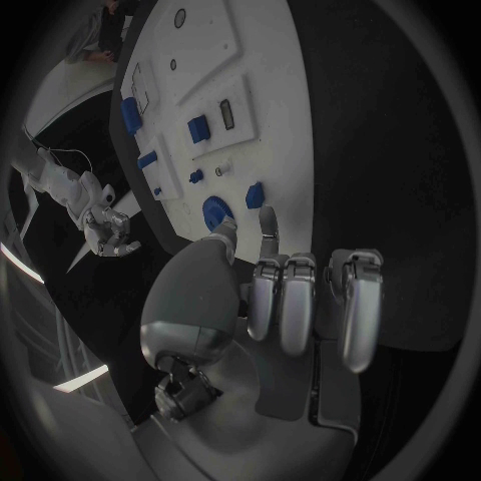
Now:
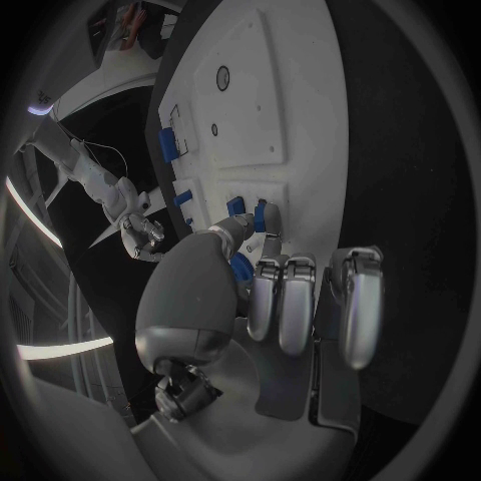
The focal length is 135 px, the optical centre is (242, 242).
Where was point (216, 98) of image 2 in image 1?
[174, 35]
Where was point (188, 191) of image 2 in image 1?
[153, 153]
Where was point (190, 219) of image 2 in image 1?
[158, 189]
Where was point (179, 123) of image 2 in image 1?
[140, 79]
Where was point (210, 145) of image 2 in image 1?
[170, 85]
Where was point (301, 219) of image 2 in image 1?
[267, 105]
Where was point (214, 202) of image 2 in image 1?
[179, 150]
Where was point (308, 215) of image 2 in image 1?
[273, 96]
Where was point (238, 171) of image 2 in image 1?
[199, 94]
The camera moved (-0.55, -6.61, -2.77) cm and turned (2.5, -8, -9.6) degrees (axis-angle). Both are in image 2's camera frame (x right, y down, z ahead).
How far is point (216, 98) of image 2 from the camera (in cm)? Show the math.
Same point in image 1: (174, 35)
Lens distortion: too large to triangulate
Estimated depth: about 11.1 cm
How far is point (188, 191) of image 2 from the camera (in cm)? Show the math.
Same point in image 1: (153, 153)
Lens distortion: too large to triangulate
Estimated depth: about 24.9 cm
